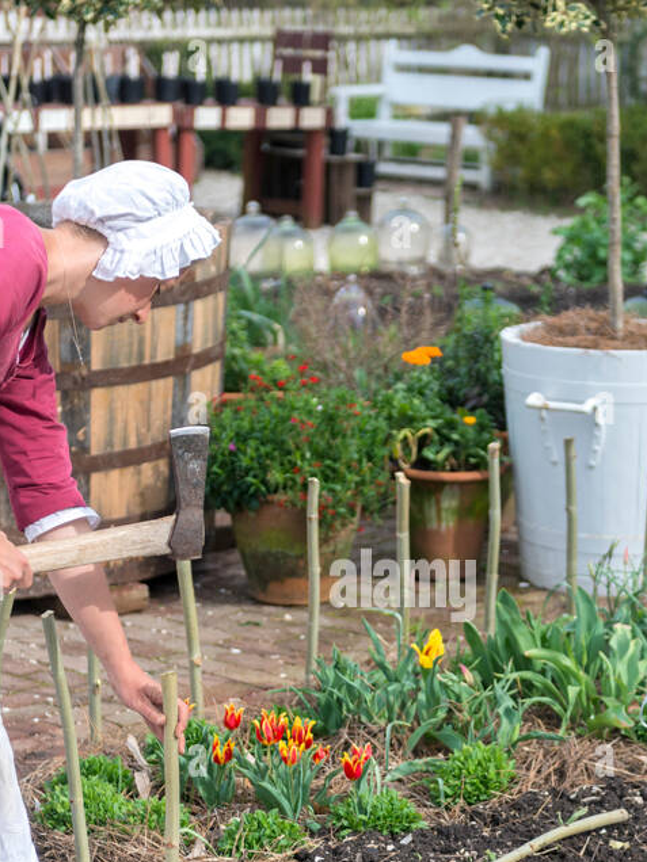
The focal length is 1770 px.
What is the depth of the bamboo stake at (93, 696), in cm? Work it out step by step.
Edge pixels: (93, 651), (95, 744)
Real size ~ 18.1 cm
Size in pixels = sqrt((95 - 93)**2 + (744 - 651)**2) = 93 px
Depth = focal length * real size / size in pixels = 1770 * 18.1 / 93 = 344.5 cm
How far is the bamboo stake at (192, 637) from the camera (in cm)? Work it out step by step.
Edge pixels: (183, 559), (201, 715)
Real size ~ 26.6 cm
Size in pixels = sqrt((201 - 183)**2 + (715 - 559)**2) = 157 px
Depth = focal length * real size / size in pixels = 1770 * 26.6 / 157 = 299.9 cm
